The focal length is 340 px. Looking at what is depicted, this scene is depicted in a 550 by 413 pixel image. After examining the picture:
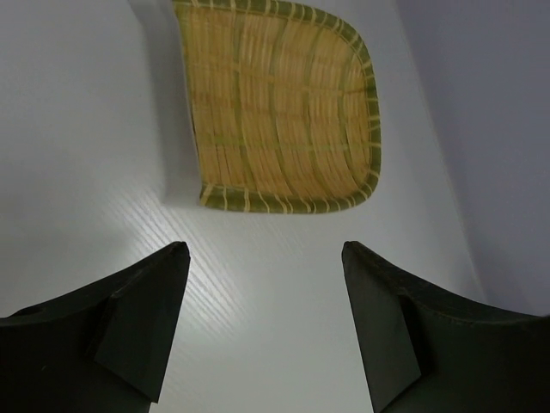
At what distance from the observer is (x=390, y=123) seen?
41.4 cm

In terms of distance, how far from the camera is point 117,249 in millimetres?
193

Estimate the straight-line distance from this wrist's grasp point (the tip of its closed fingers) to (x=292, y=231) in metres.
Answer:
0.146

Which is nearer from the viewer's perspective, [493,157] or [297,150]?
[297,150]

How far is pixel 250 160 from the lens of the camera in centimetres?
23.7

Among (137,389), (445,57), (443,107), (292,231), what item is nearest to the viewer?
(137,389)

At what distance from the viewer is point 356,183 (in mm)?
316

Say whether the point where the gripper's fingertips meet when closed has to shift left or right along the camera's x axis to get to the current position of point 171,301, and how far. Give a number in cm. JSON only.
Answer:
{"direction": "left", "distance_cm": 3.4}

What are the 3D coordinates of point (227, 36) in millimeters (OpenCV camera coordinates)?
(-33, -115, 221)

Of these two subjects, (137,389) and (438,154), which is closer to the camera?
(137,389)

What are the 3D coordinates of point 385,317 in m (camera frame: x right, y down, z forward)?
(0.030, 0.029, 0.092)

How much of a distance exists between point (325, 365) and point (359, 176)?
0.603 ft

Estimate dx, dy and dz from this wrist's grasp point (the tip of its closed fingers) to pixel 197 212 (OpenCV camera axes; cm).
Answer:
(-4.9, -1.5, 8.1)

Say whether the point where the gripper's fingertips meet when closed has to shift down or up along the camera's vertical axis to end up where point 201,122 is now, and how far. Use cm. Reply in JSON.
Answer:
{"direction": "up", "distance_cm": 7.1}

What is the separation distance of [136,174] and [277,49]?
14.5cm

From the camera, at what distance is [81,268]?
0.180 m

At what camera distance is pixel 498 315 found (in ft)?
0.212

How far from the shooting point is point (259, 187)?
236mm

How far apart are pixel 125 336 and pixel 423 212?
0.457 meters

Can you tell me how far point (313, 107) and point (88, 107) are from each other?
0.185 meters

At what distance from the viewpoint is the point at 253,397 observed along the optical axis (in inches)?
10.31

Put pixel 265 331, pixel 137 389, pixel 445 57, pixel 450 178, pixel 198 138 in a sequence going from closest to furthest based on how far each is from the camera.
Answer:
1. pixel 137 389
2. pixel 198 138
3. pixel 265 331
4. pixel 445 57
5. pixel 450 178

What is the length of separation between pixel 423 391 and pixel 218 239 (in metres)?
0.187

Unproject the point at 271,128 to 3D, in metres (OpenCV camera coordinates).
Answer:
(-0.005, -0.065, 0.264)

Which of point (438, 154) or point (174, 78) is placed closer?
point (174, 78)

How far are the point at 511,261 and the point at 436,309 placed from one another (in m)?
0.671

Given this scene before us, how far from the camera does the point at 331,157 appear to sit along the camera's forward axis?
312 mm
